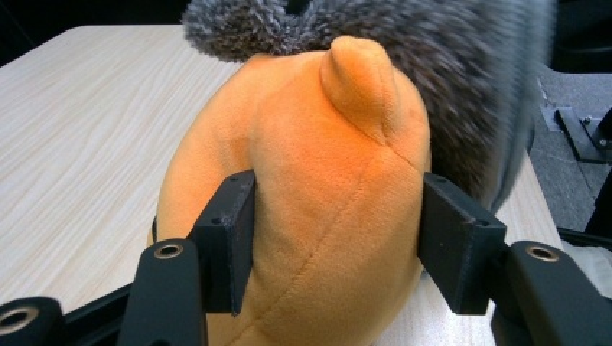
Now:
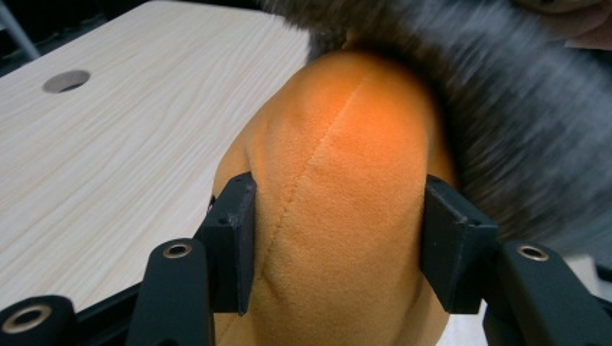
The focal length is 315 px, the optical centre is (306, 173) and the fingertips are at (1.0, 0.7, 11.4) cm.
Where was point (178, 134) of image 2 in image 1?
[101, 161]
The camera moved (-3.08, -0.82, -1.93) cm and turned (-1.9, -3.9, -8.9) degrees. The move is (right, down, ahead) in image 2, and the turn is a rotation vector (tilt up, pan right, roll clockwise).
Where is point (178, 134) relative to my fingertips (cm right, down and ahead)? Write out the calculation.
Same point in image 1: (101, 161)
Lens distortion: small
Without the rotation = (101, 161) rotated by (1.9, 3.9, 8.9) degrees = (134, 122)
Disparity in x = 134 - 178 = -44 px
Pixels from centre = 134 - 306 = -172 px
Depth = (focal length × move right - pixels from centre × move ahead) / disparity = (315 × (-3.08) - (-172) × (-1.93)) / (-44) = (-970.2 - 331.96) / (-44) = -1302.16 / (-44) = 29.6 cm
Right of the camera = (x - centre x) × depth / focal length = (178 - 306) × 29.6 / 315 = -12.0 cm
Down from the camera = (y - centre y) × depth / focal length = (134 - 173) × 29.6 / 315 = -3.7 cm
From the fingertips = (right, down, depth) - fingertips = (-12.0, -3.7, 29.6) - (1.0, 0.7, 11.4) = (-13.0, -4.4, 18.2) cm
Would the fingertips close on that exact spot? no
